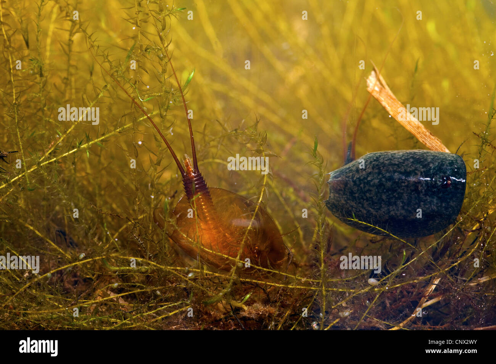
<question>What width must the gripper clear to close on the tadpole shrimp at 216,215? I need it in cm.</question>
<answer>1.5 cm</answer>
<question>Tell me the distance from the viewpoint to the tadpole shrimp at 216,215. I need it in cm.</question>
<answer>7.0 cm</answer>
